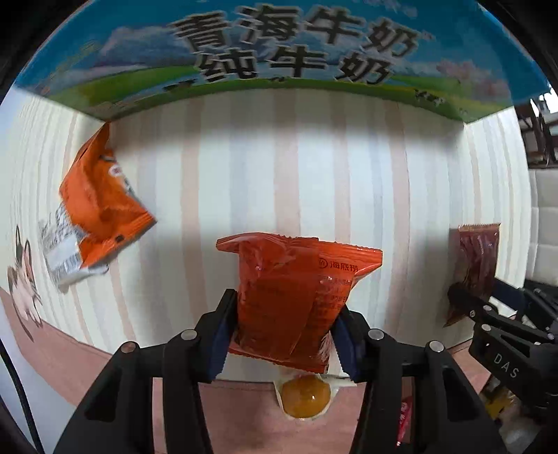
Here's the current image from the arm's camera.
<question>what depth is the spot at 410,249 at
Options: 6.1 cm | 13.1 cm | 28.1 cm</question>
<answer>13.1 cm</answer>
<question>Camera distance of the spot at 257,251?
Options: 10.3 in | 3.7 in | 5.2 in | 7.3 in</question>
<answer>3.7 in</answer>
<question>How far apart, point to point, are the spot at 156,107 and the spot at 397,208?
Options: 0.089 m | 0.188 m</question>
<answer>0.188 m</answer>
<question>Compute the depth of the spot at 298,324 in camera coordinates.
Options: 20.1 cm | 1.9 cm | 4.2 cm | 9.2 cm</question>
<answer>9.2 cm</answer>
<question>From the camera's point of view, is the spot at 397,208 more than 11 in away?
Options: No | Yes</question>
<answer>No</answer>
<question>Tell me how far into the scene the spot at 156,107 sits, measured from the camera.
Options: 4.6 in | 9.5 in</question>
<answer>4.6 in</answer>
